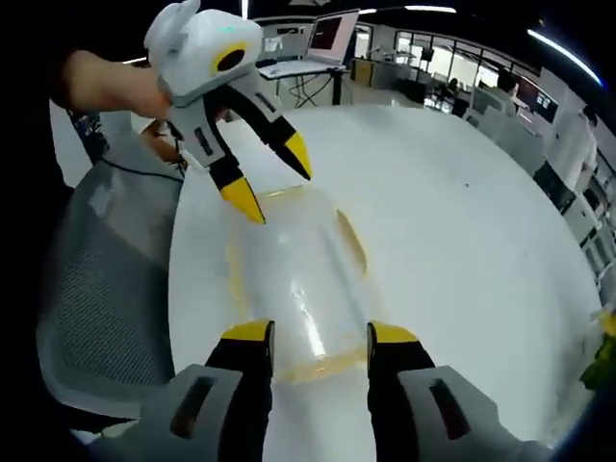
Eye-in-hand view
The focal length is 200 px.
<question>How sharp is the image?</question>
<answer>The image is rather soft and blurry, with washed-out bright areas.</answer>
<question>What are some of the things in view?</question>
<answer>Two yellow-tipped grippers, a clear box-like item with yellow edges, a mesh chair, a laptop and a hand</answer>
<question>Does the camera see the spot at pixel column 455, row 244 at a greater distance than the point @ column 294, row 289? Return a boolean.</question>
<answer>true</answer>
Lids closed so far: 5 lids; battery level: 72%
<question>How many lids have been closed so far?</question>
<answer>So far, 5 lids have been closed.</answer>
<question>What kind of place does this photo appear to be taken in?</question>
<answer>It appears to be taken in a large open office or lab with windows along the far side.</answer>
